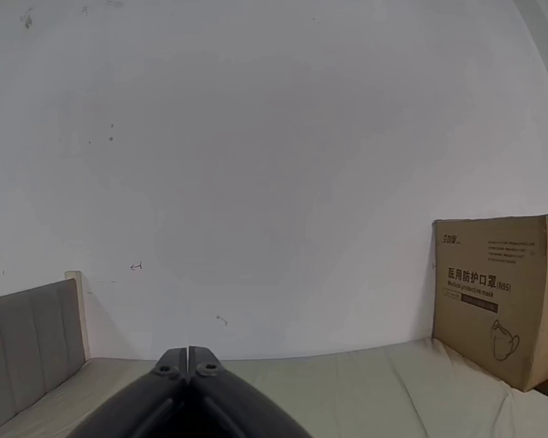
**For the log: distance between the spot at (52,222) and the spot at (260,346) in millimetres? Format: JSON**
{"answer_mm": 1027}

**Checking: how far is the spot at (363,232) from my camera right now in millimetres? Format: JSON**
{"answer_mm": 1194}

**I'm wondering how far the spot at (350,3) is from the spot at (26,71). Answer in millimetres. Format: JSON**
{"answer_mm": 1696}

